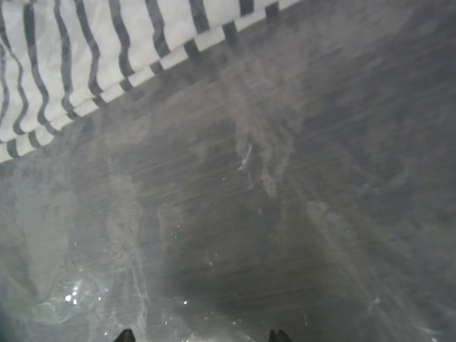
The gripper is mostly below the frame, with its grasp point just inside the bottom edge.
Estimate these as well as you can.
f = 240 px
**How far does the hand have to reach forward to get level with the black-and-white striped garment at pixel <64, 65>? Roughly is fine.**
approximately 9cm

**Is the gripper currently to the right of the black-and-white striped garment at pixel <64, 65>, so that it must move left? Answer yes or no.**
yes

